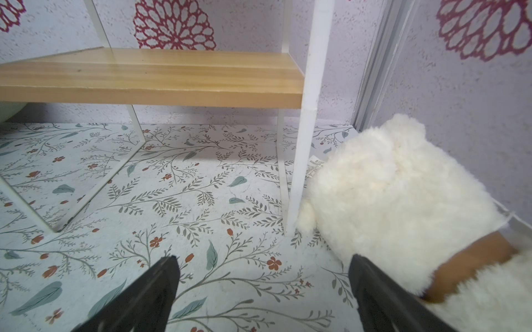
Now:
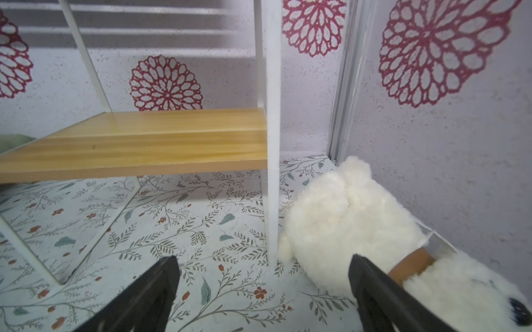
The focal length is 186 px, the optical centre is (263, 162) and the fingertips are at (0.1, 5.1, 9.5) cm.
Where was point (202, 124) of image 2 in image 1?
[215, 61]
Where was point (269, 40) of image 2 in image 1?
out of view
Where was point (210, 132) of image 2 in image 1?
[225, 67]
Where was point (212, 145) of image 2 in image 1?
[227, 78]
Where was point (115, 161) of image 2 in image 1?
[104, 83]
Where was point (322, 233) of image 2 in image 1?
[361, 202]
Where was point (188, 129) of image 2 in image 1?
[197, 63]
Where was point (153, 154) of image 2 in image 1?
[151, 80]
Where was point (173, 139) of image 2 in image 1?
[178, 70]
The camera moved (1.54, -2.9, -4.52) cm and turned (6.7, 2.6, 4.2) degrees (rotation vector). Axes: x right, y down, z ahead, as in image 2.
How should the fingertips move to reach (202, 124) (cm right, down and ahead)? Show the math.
Same point in image 1: (215, 61)
Lens distortion: small, but non-square pixels can throw off triangulation
Depth ≈ 27.9 cm
Right of the camera ≈ -9.2 cm
Down from the camera ≈ -5.4 cm
From the fingertips = (right, down, depth) − fingertips = (-9.2, -5.4, 27.9) − (0.1, 5.1, 9.5) = (-9.3, -10.5, 18.4) cm
Between the fingers? no
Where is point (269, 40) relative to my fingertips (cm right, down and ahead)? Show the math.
Same point in image 1: out of view, so can't triangulate
Depth ≈ 13.4 cm
Right of the camera ≈ 0.4 cm
Down from the camera ≈ -8.2 cm
From the fingertips = (right, down, depth) − fingertips = (0.4, -8.2, 13.4) − (0.1, 5.1, 9.5) = (0.3, -13.3, 3.9) cm
Between the fingers? no
